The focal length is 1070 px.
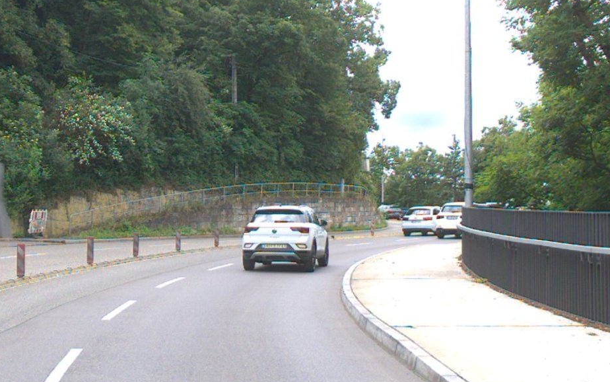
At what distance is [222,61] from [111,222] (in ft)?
73.9

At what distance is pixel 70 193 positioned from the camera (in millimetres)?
45447

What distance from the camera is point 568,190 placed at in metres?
29.8

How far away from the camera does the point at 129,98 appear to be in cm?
5080

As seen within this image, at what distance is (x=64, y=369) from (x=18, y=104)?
38.2 metres

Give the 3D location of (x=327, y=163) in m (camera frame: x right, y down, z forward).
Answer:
(1.40, -1.63, 67.67)

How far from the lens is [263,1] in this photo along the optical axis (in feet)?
195

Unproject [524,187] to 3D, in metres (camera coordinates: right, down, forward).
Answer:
(6.06, -0.09, 30.29)

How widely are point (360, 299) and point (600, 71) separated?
755cm

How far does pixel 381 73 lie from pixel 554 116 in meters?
54.2

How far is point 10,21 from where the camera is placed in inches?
1744

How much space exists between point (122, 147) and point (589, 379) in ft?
133

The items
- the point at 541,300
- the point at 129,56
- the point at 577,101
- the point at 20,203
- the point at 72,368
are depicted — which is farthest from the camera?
the point at 129,56

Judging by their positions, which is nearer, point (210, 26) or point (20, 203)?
point (20, 203)

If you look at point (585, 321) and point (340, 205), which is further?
point (340, 205)

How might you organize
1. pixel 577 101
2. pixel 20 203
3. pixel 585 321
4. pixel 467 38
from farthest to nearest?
pixel 20 203, pixel 467 38, pixel 577 101, pixel 585 321

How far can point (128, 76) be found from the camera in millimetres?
53285

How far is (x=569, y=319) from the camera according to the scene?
1377cm

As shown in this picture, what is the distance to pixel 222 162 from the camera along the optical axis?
57741 mm

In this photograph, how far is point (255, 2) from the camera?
195 ft

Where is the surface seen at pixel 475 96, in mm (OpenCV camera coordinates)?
(4226, -2237, 27121)

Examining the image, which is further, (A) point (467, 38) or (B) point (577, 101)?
(A) point (467, 38)

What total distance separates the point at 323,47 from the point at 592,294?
51436 millimetres
